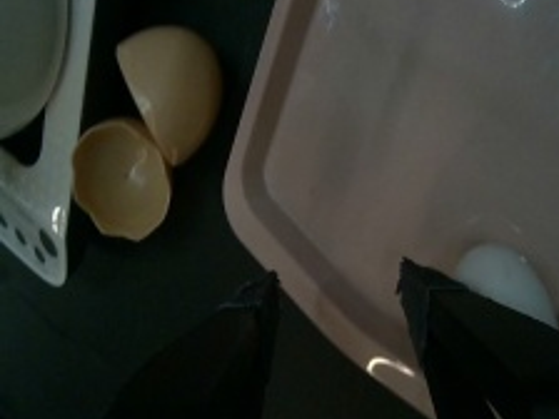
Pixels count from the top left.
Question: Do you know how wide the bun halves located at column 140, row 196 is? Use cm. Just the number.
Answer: no bun halves in view

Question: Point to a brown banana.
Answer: not in view

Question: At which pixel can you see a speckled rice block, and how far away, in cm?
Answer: speckled rice block not found

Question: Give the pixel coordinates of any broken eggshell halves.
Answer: column 131, row 125

